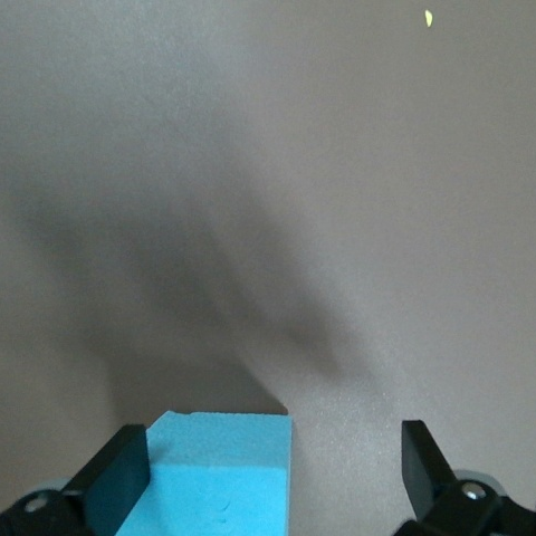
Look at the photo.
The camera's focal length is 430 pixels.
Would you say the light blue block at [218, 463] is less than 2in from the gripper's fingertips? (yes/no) yes
